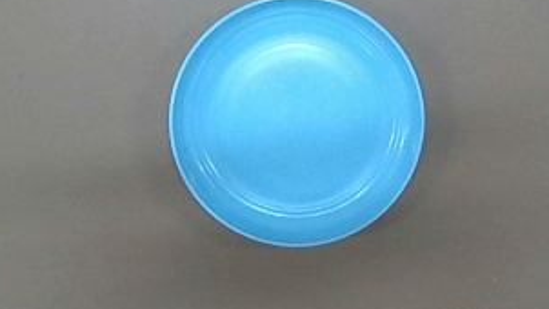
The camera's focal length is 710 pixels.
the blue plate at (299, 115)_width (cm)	19.7
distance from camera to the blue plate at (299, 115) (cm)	56.3
